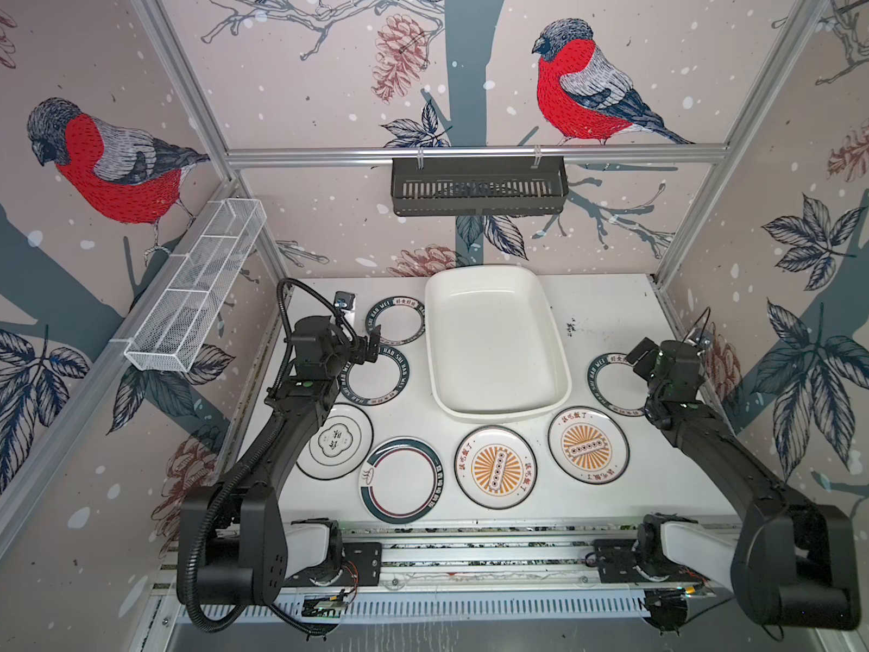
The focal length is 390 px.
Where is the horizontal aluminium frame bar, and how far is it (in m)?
(531, 156), 0.922 m
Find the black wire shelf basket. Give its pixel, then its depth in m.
(442, 186), 0.957 m
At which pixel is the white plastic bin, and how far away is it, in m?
(497, 351), 1.053 m
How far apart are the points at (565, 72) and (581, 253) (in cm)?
52.1
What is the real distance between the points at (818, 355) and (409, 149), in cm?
93.4
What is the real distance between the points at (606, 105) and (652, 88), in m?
0.095
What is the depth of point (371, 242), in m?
1.182
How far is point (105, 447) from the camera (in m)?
0.641
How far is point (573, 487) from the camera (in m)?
0.837
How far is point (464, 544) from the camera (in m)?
0.779
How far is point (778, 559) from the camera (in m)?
0.409
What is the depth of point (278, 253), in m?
1.201
